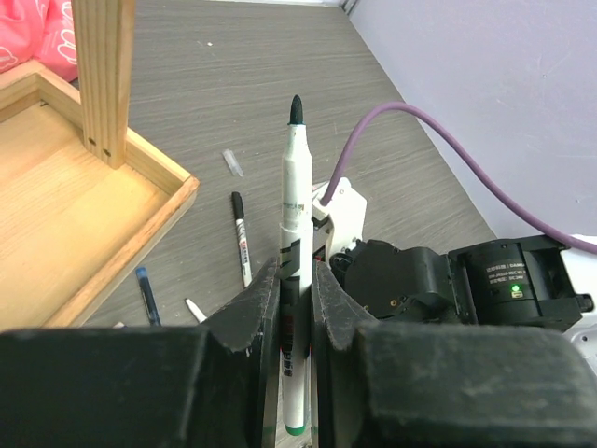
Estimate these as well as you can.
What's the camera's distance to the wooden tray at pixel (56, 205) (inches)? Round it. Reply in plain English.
Seen from the camera, the wooden tray at pixel (56, 205) lies at a depth of 16 inches.
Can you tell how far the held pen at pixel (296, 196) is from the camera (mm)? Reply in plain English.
The z-distance from the camera to the held pen at pixel (296, 196) is 101 millimeters.
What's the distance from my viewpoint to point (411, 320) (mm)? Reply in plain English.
Point (411, 320) appears at a camera distance of 272 millimeters.
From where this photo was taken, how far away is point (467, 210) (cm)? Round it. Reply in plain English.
Point (467, 210) lies at roughly 73 centimeters from the camera.
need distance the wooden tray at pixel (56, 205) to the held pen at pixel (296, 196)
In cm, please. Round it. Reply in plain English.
The actual distance between the wooden tray at pixel (56, 205) and the held pen at pixel (296, 196) is close to 40 centimeters.
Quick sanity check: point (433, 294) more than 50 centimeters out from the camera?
Nope.
